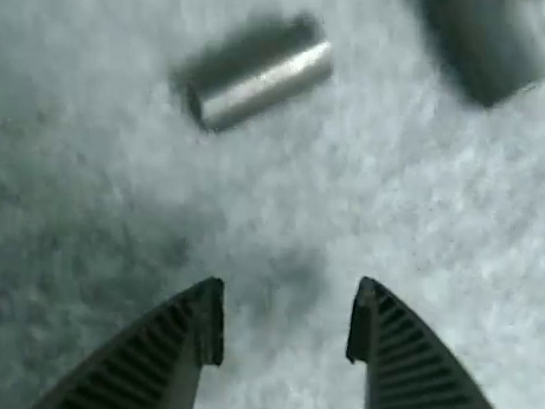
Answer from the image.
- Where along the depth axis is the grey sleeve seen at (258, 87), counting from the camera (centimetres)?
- 12.6 cm from the camera.
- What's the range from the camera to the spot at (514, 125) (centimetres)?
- The depth is 14.2 cm.
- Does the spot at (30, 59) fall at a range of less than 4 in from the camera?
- no
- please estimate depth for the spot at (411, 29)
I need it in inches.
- Roughly 5.6 in.
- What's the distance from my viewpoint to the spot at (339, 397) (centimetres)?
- Estimated at 13.5 cm.
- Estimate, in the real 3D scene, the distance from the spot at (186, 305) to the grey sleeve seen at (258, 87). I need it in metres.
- I'd say 0.053 m.
